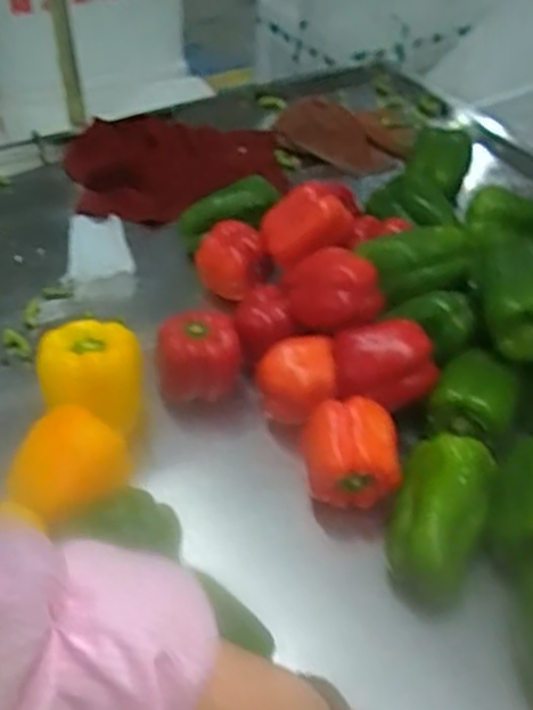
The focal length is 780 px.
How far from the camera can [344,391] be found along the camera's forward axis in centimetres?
71.6

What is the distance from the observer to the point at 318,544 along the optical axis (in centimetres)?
69.0

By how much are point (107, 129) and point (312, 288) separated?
536 millimetres

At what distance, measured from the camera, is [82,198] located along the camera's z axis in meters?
1.044

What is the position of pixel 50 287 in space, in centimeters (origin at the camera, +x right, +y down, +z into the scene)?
(-24.9, -7.6, 89.6)

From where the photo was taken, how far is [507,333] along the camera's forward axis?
713 mm

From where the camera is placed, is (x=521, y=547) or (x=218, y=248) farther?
(x=218, y=248)

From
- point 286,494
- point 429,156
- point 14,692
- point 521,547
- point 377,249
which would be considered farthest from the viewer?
point 429,156

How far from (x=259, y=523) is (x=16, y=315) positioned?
380 millimetres

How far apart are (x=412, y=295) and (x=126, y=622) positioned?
52.8 cm

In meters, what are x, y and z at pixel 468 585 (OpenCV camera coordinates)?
(0.162, 0.188, 0.634)

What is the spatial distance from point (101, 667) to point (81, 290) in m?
0.644

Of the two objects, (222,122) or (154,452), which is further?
(222,122)

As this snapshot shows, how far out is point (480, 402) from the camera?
69.8 centimetres

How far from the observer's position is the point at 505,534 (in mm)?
624

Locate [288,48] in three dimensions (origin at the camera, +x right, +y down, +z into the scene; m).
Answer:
(0.053, -0.834, 2.272)

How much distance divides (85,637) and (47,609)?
0.020 meters

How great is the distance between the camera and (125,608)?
32.7 centimetres

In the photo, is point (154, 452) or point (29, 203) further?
point (29, 203)

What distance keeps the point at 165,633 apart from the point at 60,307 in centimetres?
62.1

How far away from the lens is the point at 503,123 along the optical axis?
4.279ft

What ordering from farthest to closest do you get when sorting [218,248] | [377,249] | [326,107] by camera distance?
[326,107]
[218,248]
[377,249]

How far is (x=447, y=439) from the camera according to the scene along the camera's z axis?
66.0 centimetres
